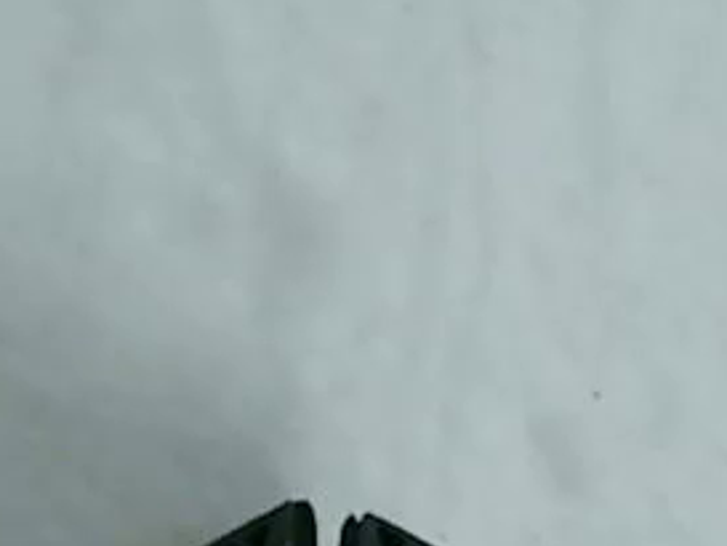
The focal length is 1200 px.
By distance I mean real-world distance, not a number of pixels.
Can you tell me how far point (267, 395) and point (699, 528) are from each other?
54mm

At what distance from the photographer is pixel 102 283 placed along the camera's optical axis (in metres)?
0.121

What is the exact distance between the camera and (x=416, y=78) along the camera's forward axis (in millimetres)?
128

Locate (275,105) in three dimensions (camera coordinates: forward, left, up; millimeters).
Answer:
(124, 9, 17)

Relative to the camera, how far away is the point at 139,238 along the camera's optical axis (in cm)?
12.1

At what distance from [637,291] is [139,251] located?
55 millimetres

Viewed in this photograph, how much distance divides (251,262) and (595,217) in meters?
0.039

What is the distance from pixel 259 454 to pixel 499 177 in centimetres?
3.9

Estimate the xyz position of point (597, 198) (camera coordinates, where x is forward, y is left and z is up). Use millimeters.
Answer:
(133, -26, 8)

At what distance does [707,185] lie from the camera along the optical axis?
13.7cm

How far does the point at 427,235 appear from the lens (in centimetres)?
12.9

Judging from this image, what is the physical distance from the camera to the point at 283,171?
0.125 metres

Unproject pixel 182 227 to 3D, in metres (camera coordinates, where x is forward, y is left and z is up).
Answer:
(0.122, 0.018, 0.004)

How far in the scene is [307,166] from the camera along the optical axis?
4.93 inches

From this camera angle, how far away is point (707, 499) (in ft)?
0.455

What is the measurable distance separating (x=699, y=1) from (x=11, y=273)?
0.260 feet

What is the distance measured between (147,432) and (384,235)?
0.032m

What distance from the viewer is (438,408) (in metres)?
0.130
